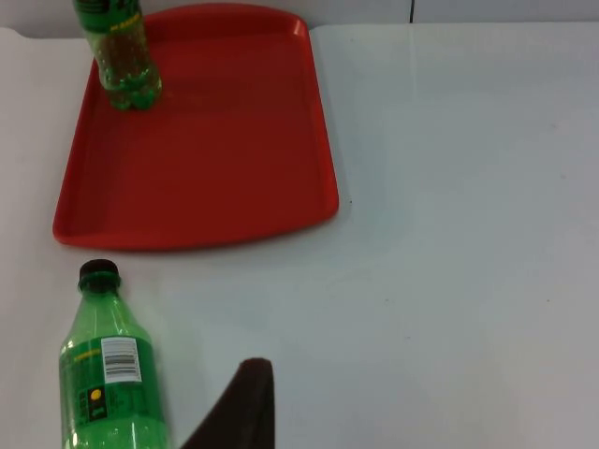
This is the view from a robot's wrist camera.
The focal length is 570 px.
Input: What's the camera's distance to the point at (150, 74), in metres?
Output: Roughly 0.625 metres.
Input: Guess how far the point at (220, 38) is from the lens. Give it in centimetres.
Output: Roughly 72.2 centimetres.
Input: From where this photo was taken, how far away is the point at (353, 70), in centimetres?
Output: Roughly 67.0 centimetres.
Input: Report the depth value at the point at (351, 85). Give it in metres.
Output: Roughly 0.651 metres.
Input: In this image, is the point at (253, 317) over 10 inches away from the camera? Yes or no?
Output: Yes.
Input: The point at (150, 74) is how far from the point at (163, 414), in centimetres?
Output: Roughly 38.9 centimetres.
